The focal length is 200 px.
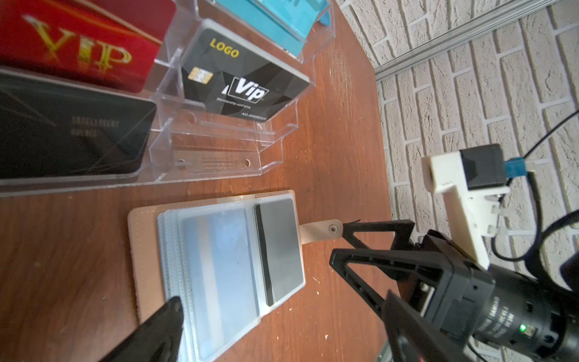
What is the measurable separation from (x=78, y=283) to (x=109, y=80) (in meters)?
0.09

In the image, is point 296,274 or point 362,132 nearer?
point 296,274

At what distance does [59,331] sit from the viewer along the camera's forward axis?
0.09m

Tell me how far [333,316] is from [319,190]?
0.550 feet

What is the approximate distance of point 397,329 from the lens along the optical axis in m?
0.08

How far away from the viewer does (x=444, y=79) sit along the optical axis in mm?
601

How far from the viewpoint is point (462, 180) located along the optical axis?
0.524ft

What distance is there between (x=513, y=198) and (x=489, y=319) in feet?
1.73

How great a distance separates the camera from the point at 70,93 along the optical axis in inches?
2.85

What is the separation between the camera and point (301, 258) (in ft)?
0.74

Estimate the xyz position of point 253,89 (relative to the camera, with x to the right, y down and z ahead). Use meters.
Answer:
(-0.021, -0.061, 0.135)

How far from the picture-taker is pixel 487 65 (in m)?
0.54

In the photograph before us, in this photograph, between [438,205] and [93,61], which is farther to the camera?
[438,205]

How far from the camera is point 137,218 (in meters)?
0.12

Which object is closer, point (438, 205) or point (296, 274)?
point (296, 274)

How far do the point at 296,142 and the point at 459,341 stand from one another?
230 millimetres

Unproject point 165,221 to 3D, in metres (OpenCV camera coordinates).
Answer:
(-0.074, 0.019, 0.127)

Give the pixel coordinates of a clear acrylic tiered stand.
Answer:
(219,141)
